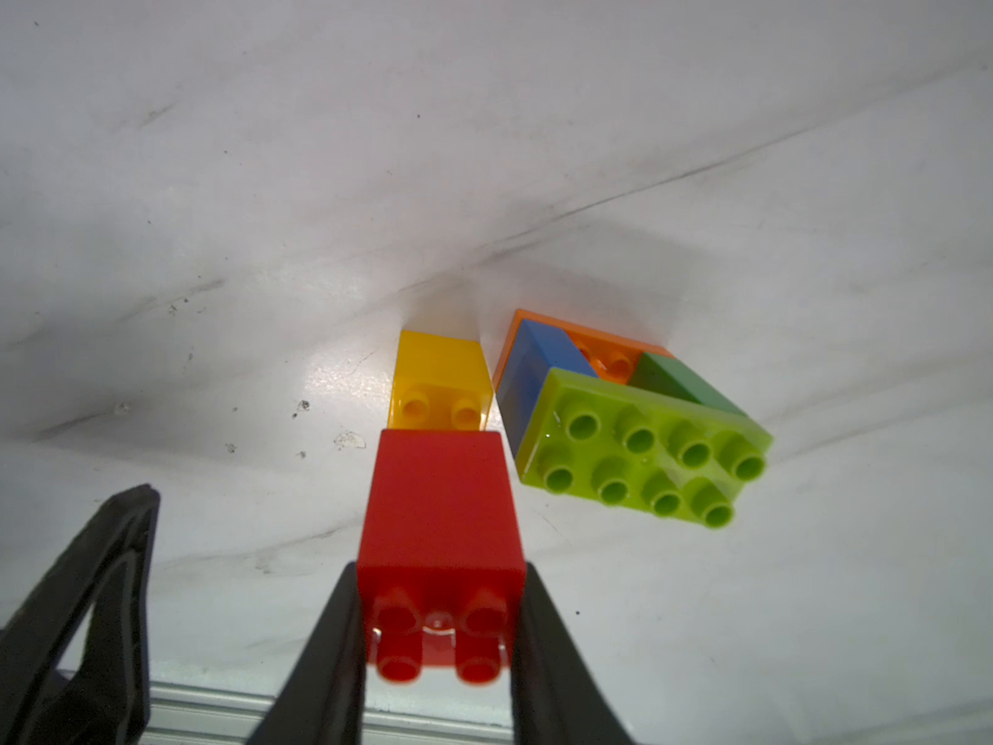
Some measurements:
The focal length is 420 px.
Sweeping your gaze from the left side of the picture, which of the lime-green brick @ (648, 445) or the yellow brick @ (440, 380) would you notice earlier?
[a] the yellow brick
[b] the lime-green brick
[a]
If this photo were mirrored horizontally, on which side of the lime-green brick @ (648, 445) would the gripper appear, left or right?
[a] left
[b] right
[b]
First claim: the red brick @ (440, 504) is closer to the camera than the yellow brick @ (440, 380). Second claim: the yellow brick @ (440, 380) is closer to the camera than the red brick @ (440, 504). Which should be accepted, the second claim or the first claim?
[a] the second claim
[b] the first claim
[b]
